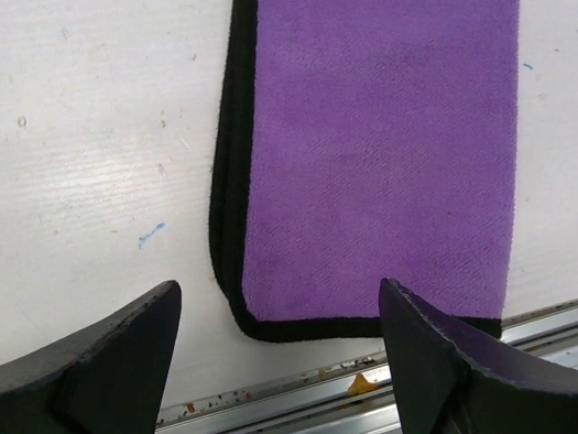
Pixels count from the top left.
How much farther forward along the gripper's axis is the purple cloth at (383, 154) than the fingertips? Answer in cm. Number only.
8.8
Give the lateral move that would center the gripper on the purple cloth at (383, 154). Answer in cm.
right by 4.9
